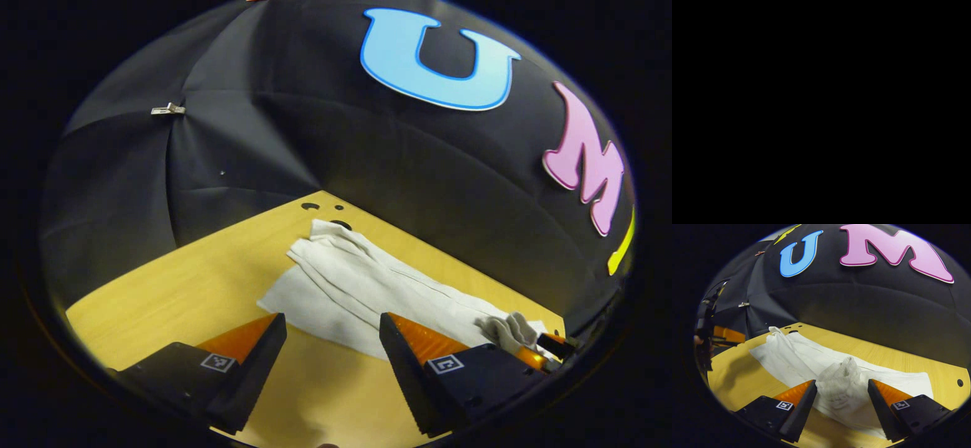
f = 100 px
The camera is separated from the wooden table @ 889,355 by 0.293 metres.
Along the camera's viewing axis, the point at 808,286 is 0.410 metres out.
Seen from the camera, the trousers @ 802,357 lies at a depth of 0.319 metres.
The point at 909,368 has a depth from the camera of 0.210 metres.
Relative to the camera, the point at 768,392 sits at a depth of 0.188 metres.
